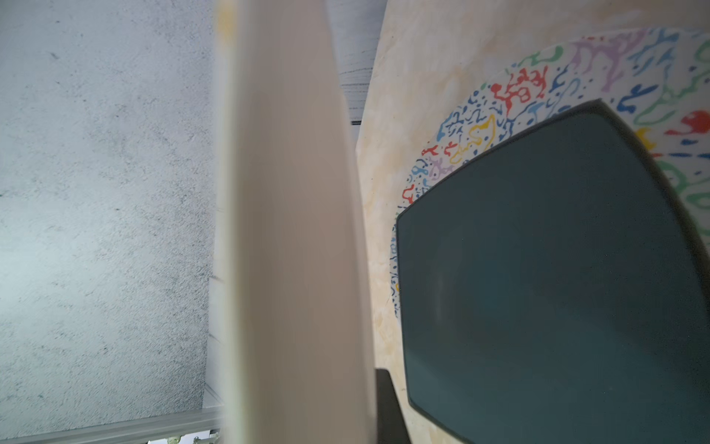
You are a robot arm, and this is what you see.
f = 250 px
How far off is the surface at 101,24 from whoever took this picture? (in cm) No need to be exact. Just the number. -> 56
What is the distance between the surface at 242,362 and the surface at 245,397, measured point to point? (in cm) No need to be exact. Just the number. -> 1
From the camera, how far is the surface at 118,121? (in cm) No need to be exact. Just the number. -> 60
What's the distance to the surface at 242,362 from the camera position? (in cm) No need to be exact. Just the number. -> 8
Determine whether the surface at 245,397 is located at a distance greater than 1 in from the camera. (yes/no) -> yes
